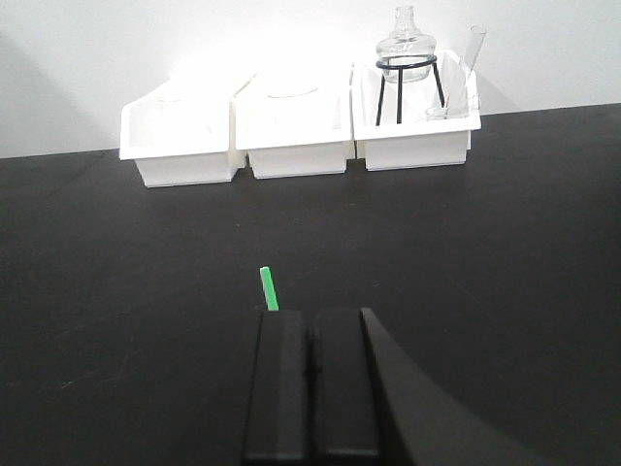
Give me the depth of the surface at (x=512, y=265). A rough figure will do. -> About 42 centimetres.
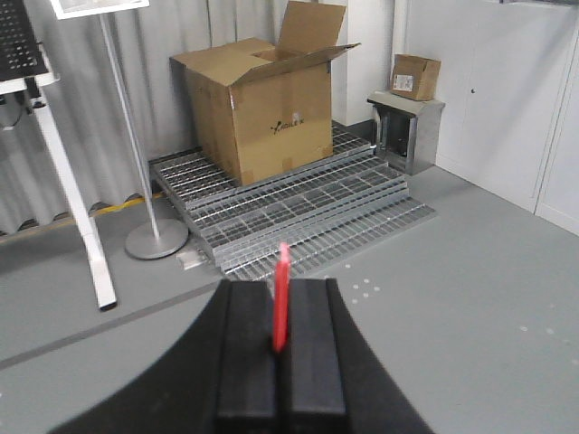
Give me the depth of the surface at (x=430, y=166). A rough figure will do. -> About 238 centimetres.
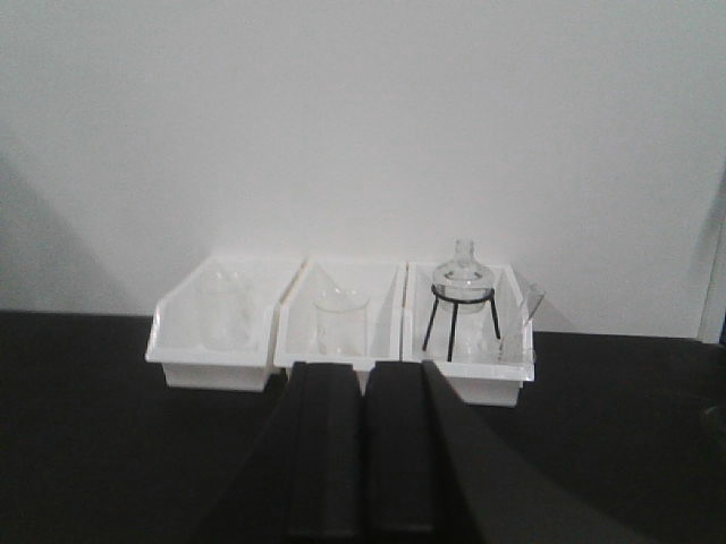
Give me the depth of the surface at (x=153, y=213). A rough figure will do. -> About 88 centimetres.
